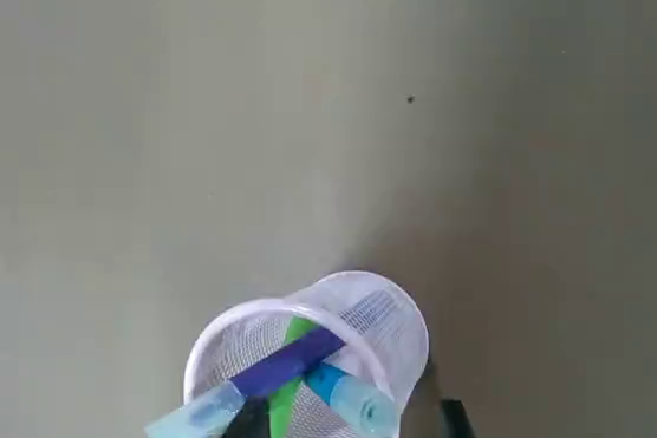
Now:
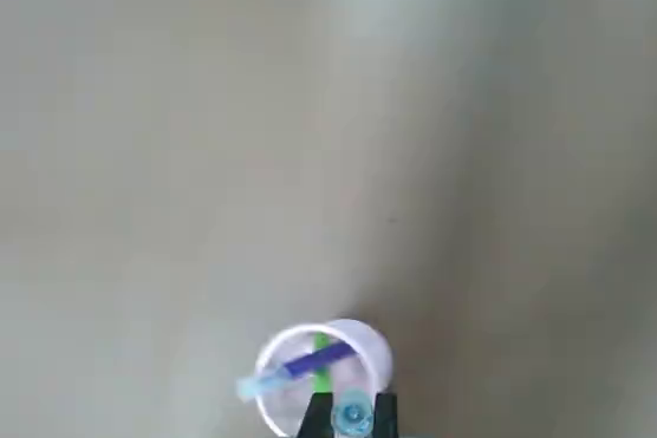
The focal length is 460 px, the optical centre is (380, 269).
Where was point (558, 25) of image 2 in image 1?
out of view
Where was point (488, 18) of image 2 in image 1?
out of view
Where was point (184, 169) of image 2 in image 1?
[85, 63]
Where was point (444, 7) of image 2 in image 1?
out of view
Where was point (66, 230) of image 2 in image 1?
out of view
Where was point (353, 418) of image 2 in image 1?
moved
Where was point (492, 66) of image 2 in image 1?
out of view
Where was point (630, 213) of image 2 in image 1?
out of view
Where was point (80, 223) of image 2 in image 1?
out of view
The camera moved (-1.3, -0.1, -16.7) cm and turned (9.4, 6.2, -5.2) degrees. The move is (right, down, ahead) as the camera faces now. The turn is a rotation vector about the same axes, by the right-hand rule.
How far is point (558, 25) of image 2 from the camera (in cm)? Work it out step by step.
Same point in image 1: out of view, so can't triangulate
Estimated depth ≈ 39.6 cm
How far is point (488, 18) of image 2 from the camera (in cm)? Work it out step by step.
Same point in image 1: out of view, so can't triangulate
Estimated depth ≈ 40.6 cm
